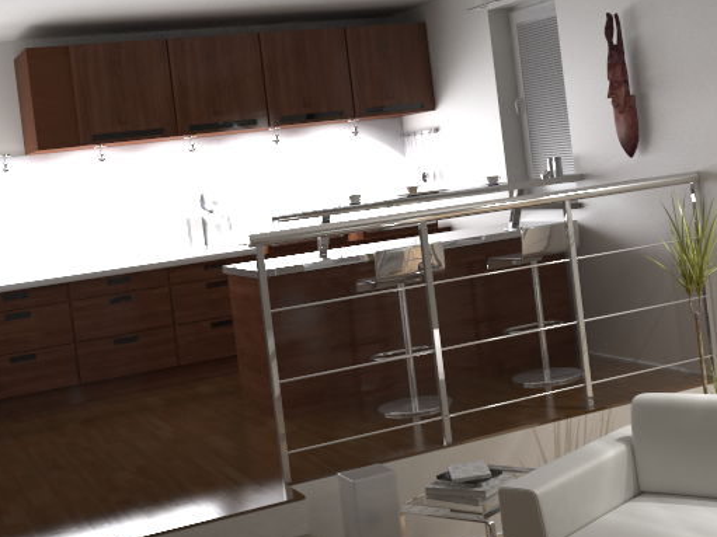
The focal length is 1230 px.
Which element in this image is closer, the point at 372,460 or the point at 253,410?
the point at 372,460

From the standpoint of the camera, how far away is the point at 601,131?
22.2 ft

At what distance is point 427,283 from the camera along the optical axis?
18.0ft

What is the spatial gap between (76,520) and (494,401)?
216 centimetres

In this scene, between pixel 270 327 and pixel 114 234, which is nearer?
pixel 270 327

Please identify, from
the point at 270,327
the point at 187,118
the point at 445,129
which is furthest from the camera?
the point at 445,129

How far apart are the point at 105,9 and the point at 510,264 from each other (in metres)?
2.79

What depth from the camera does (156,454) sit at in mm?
6171

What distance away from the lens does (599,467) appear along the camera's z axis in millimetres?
4479

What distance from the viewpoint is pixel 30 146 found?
318 inches

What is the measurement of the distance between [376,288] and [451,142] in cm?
232

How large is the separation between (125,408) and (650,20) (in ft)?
12.5

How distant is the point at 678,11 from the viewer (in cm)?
594

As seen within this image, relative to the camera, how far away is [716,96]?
5.77 m

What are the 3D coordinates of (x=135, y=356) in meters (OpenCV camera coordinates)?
(-1.39, 0.54, 8.02)

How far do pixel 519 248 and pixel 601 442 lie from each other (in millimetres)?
2520

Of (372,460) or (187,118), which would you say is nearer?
(372,460)

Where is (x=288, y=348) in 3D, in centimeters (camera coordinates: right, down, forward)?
(-36, 41, 660)

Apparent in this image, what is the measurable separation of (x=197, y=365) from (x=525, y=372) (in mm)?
2366

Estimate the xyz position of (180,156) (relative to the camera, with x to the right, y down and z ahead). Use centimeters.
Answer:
(-123, -79, 871)

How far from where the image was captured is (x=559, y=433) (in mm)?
5753

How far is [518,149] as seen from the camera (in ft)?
25.9

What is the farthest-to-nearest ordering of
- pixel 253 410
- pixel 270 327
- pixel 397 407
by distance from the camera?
pixel 253 410, pixel 397 407, pixel 270 327
